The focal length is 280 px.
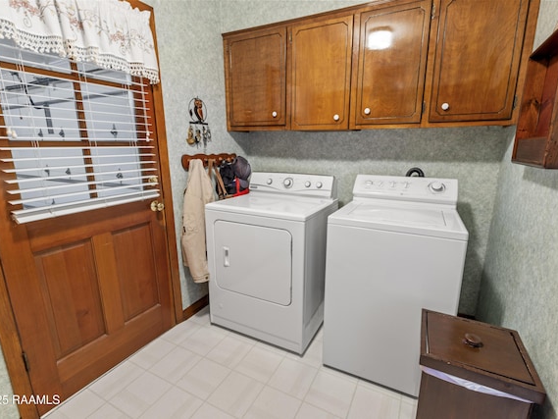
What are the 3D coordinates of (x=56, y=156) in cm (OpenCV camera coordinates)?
(-109, -26, 141)

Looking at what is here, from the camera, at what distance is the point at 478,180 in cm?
190

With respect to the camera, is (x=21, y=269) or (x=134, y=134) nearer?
(x=21, y=269)

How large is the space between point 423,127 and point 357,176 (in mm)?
569

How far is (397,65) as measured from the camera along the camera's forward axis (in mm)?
1711

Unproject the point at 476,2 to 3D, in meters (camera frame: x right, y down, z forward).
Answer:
(1.07, -1.12, 1.49)

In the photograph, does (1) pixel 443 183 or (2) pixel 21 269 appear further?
(1) pixel 443 183

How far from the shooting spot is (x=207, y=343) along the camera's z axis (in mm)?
2019

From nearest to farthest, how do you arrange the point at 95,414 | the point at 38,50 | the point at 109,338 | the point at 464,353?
the point at 464,353, the point at 38,50, the point at 95,414, the point at 109,338

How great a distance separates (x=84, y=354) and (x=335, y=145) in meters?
2.19

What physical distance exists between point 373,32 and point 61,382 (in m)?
2.70

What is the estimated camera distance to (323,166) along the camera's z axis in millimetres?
2395

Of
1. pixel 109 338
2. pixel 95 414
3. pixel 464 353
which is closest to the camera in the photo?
pixel 464 353

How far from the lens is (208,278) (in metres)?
2.13

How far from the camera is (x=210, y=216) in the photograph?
200 cm

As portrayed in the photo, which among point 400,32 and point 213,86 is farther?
point 213,86

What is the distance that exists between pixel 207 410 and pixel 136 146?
156 centimetres

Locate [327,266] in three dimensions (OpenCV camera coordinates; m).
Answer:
(0.28, 0.33, 1.62)

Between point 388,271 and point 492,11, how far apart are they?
4.92 ft

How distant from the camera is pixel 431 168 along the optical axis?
2.01m

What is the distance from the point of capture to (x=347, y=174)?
2298 millimetres

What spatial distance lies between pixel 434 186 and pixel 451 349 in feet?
3.72

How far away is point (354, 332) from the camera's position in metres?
1.62
